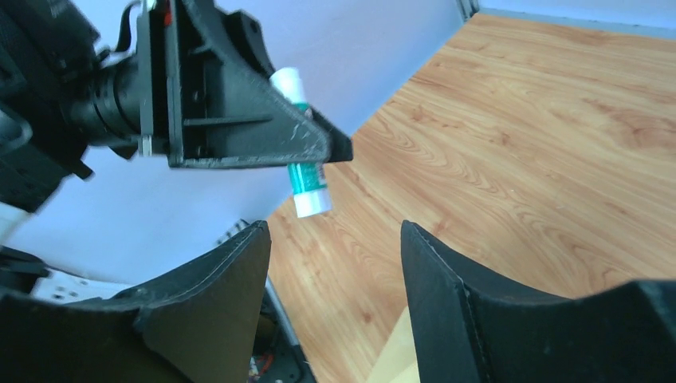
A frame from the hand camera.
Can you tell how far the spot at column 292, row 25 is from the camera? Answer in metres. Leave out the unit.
0.648
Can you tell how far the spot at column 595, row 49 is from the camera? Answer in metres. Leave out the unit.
0.542
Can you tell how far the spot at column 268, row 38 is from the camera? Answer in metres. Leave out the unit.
0.640
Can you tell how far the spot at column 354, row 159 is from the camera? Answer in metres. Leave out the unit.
0.717
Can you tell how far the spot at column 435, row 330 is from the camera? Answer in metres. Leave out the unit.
0.094
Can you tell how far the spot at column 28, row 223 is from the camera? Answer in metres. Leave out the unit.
0.615
